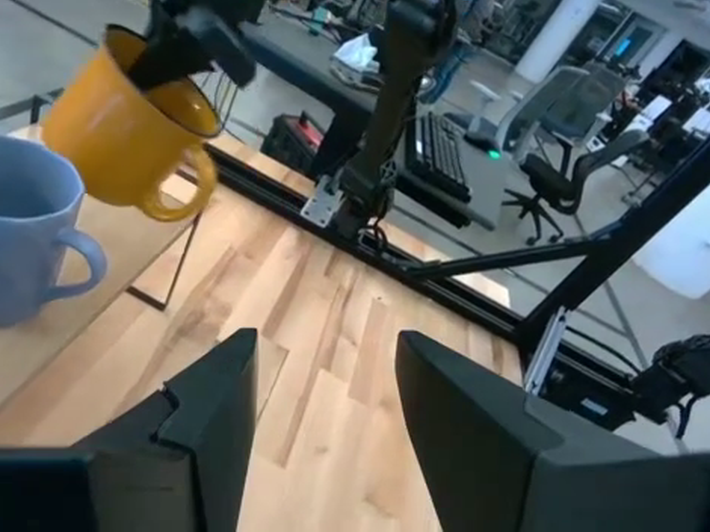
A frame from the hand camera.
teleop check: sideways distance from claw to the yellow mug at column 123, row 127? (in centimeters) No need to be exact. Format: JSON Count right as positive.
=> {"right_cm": -12}
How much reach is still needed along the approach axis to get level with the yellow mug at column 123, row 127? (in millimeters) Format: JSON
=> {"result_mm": 247}
